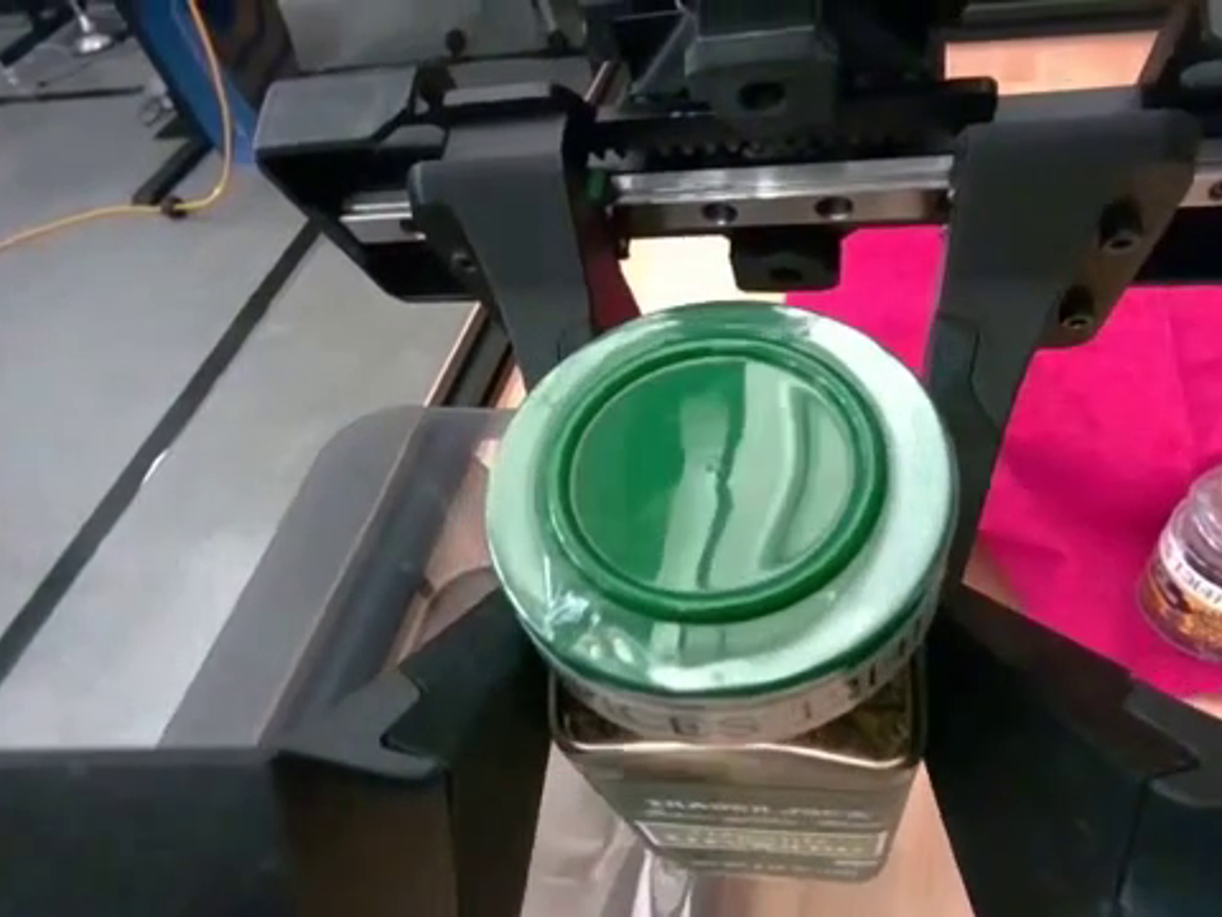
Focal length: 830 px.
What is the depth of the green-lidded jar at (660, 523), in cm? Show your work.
Physical span ≈ 4.5 cm
Endpoints: (487, 523), (953, 523)
Apparent span = 953 − 487 = 466 px
Distance = focal length × physical span ÷ apparent span = 830 × 4.5 ÷ 466 = 8.0 cm
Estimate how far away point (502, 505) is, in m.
0.085
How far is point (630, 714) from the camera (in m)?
0.081
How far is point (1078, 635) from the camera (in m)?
0.256
